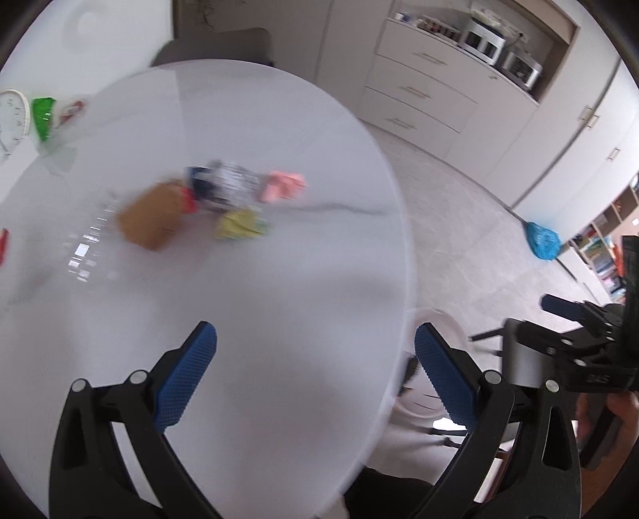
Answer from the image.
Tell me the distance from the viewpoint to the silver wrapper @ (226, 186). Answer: Approximately 235 mm.
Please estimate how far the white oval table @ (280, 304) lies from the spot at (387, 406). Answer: Somewhere around 155 mm.
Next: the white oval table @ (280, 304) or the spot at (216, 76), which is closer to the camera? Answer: the white oval table @ (280, 304)
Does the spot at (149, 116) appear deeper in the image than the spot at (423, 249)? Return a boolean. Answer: False
